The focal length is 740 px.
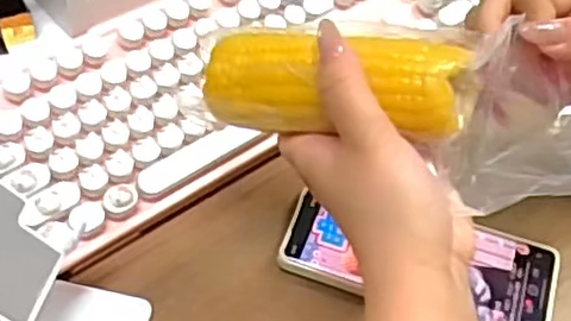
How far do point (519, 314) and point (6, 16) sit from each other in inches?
14.81

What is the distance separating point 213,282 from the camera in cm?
44.4

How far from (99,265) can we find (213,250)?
7.1 centimetres

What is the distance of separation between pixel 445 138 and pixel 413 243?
0.059m

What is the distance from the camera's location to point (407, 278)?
304 millimetres

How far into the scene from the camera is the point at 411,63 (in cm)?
33.2

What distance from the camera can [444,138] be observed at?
34.1 centimetres

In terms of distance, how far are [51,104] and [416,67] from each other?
9.44 inches

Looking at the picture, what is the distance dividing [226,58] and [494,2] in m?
0.145

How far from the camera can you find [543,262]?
1.540 feet

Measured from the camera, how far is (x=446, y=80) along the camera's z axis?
329 mm

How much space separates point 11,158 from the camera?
17.00 inches

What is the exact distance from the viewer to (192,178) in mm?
471

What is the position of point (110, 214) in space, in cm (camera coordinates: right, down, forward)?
(-10.6, 3.3, 44.3)

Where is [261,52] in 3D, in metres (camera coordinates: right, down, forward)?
(-0.012, -0.051, 0.368)

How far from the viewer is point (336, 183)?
1.071ft

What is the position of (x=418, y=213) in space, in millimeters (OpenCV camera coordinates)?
(54, 22, 308)
